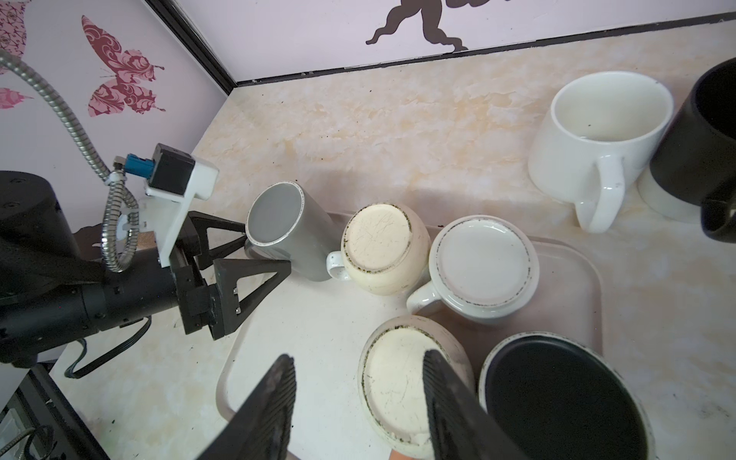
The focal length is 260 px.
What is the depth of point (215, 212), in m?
0.51
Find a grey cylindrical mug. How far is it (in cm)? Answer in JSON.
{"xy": [292, 232], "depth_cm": 25.6}
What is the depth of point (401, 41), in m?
0.50
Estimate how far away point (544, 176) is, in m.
0.28
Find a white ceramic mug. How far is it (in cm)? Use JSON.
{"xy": [609, 114], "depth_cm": 26.1}
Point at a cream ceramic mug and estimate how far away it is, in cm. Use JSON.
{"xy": [381, 256], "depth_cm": 23.0}
